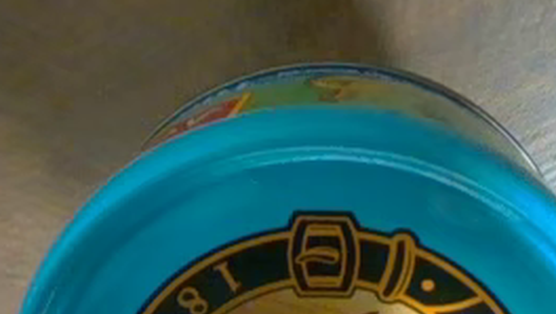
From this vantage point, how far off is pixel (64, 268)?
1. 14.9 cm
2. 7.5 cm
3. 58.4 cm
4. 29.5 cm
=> 2
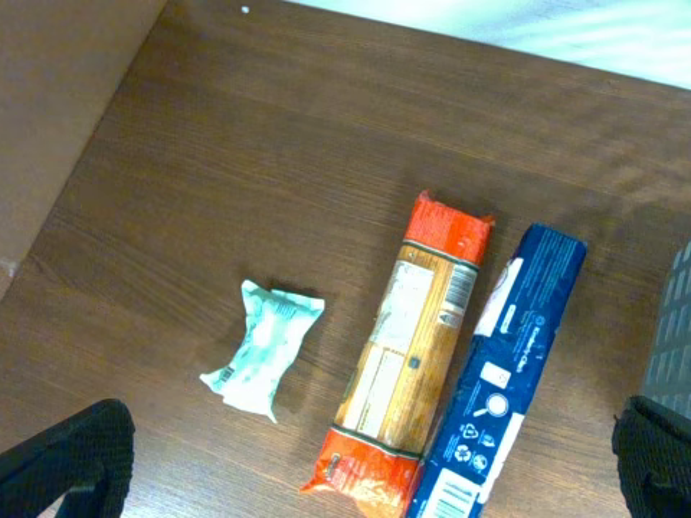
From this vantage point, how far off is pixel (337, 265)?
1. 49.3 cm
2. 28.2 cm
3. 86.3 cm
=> 1
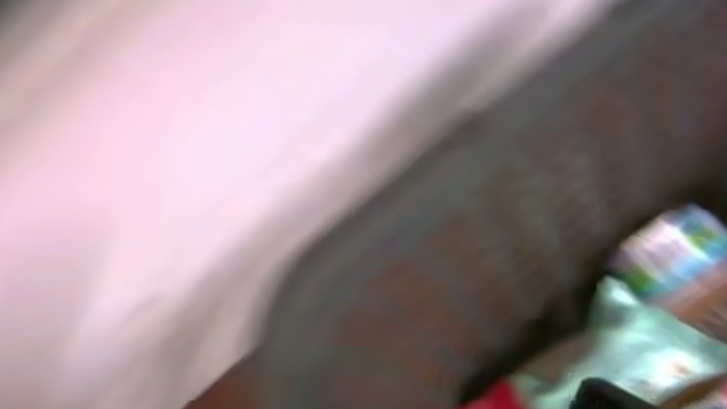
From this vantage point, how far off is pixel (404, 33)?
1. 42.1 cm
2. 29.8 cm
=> 1
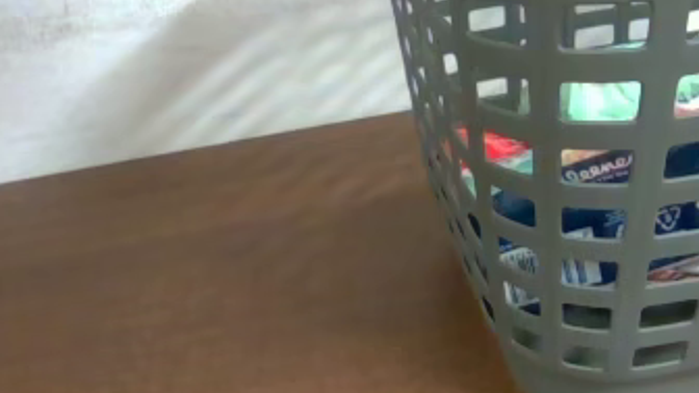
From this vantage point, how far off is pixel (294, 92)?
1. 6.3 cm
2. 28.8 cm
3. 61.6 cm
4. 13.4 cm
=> 3
